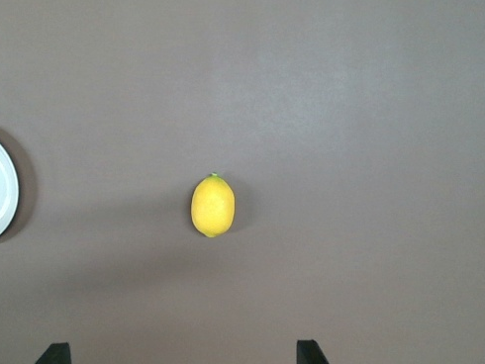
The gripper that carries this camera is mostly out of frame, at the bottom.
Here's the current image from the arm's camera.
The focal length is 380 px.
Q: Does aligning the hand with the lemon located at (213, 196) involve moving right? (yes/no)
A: yes
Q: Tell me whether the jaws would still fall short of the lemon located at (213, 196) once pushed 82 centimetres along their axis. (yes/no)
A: no
